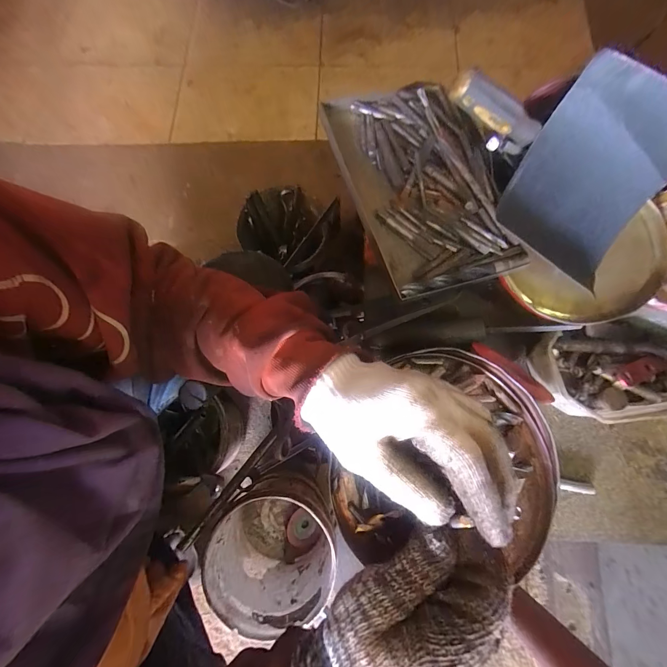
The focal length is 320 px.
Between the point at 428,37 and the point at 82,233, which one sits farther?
the point at 428,37

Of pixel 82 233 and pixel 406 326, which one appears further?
pixel 406 326

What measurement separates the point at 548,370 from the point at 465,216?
197mm

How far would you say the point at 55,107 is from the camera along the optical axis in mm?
807

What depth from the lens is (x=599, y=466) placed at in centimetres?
37.4

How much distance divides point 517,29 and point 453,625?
1.266 meters

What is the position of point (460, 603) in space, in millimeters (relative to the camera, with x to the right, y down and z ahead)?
(76, 163, 191)

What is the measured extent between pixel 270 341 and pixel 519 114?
34.7 cm

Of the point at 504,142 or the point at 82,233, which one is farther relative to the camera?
the point at 504,142

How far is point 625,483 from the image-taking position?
36.9cm

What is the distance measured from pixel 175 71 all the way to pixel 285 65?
27.3cm

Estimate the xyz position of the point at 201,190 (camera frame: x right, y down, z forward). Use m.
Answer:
(-0.355, -0.384, 0.846)

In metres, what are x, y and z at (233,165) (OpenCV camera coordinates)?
(-0.260, -0.437, 0.822)

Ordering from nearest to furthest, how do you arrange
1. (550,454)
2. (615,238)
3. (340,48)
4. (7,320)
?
(7,320) → (550,454) → (615,238) → (340,48)

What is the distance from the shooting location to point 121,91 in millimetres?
783

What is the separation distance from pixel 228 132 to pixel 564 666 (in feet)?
3.692

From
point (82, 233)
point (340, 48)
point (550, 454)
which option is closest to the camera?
point (82, 233)

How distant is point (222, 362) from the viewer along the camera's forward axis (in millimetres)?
278

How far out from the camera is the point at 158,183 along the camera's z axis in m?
0.823

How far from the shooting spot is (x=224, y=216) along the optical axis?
2.915 ft

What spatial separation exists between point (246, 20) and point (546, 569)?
4.877ft

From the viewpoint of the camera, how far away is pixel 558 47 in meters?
0.852

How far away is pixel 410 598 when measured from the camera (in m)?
0.194
